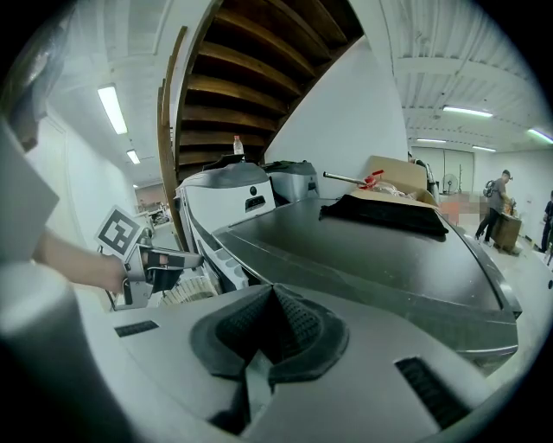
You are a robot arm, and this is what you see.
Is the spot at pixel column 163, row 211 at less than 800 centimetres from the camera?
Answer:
Yes.
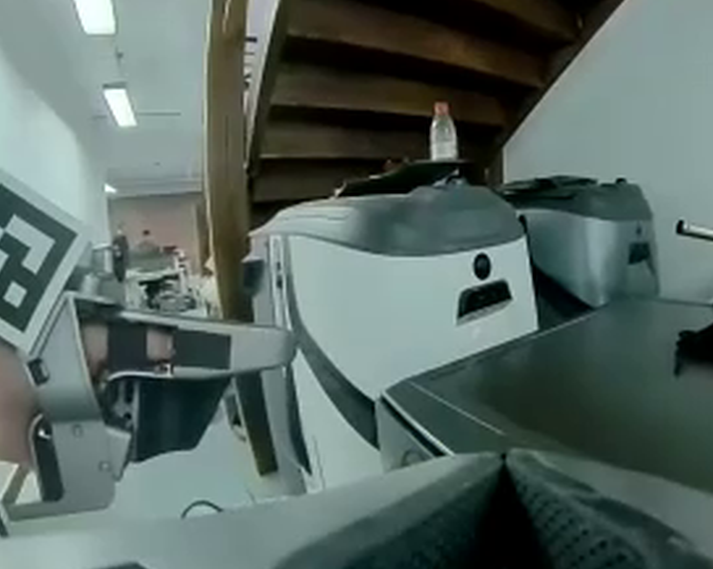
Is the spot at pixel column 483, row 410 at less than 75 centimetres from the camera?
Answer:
Yes.
